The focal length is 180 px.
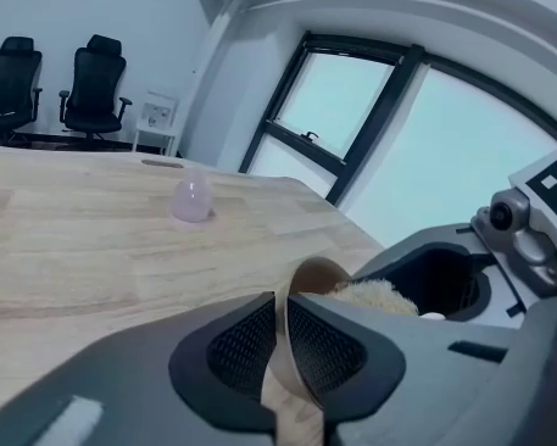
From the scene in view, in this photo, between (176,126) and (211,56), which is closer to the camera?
(211,56)

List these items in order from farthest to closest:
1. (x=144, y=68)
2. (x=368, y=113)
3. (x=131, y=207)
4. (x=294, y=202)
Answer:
(x=144, y=68)
(x=368, y=113)
(x=294, y=202)
(x=131, y=207)

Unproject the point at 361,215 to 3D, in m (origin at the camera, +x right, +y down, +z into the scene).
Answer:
(0.529, -0.044, 1.109)

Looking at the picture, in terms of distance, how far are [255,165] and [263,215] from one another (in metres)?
1.32

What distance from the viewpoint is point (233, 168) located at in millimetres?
1670

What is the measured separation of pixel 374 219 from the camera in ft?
3.47

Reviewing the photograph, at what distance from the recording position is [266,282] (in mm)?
296

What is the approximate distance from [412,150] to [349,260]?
851 millimetres

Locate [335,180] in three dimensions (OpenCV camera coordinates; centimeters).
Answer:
(36.2, -26.3, 110.2)

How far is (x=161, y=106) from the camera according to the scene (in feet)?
5.10

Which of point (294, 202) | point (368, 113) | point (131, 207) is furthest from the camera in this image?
point (368, 113)

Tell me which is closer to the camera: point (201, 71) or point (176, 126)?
point (201, 71)

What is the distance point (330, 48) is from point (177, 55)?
1651 millimetres

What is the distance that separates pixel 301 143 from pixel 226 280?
125.2cm

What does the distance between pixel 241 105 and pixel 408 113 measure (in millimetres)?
1208

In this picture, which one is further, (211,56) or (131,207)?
(211,56)

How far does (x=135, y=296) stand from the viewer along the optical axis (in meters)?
0.18

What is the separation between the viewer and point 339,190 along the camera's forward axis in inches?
43.06

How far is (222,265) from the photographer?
28.5 centimetres

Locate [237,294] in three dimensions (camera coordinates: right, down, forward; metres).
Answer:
(-0.059, 0.102, 0.253)

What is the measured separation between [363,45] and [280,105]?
820 millimetres

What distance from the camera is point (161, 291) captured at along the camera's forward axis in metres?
0.20

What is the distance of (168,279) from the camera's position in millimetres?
219
